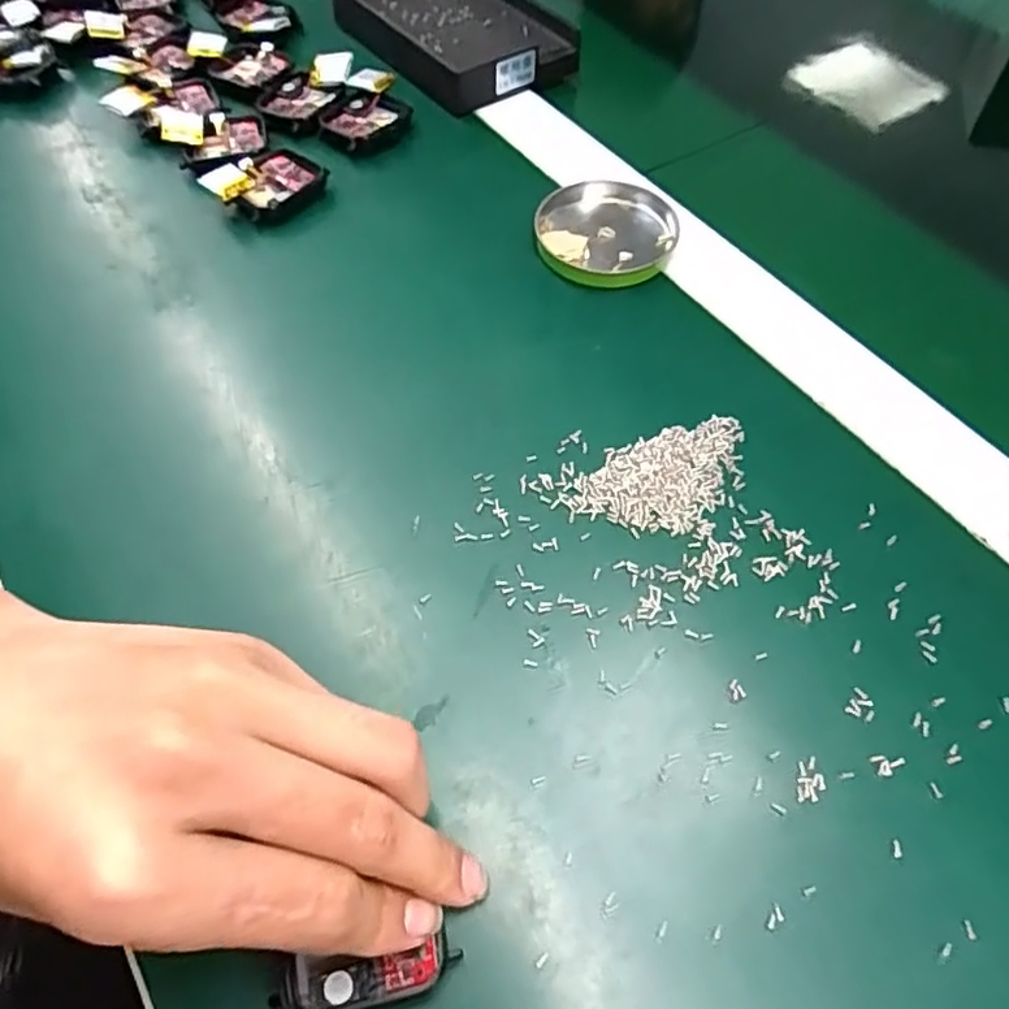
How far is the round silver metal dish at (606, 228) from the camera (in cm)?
35.2
